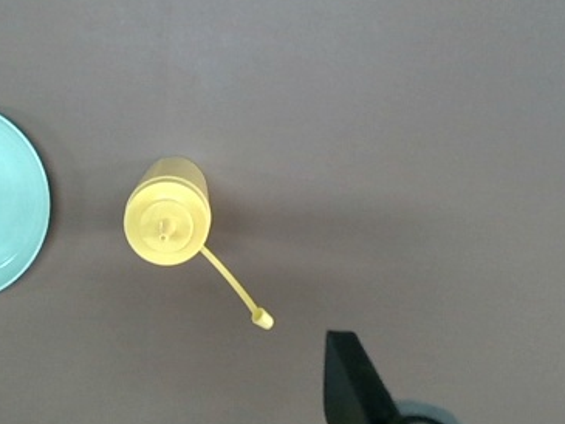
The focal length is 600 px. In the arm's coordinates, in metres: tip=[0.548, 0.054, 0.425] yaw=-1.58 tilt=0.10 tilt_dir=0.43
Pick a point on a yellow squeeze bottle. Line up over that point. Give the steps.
Yellow squeeze bottle: at (167, 211)
Where the gripper would land: (191, 200)
Offset right in the image ≈ -0.016 m
Offset up in the image ≈ -0.007 m
Image right, in the arm's axes = (cos(yaw), sin(yaw)) = (cos(-1.58), sin(-1.58)) = (-0.009, -1.000)
Image up, in the arm's axes = (-sin(yaw), cos(yaw)) = (1.000, -0.009)
Move = offset right × image right + offset up × image up = -0.016 × (-0.009, -1.000) + (-0.007) × (1.000, -0.009) = (-0.007, 0.016) m
New position = tip + move = (0.548, 0.054) + (-0.007, 0.016) = (0.541, 0.070) m
Distance to move = √((-0.007)² + 0.016²) = 0.017 m
Already lined up (within 0.02 m)? 0.017 < 0.02, so yes
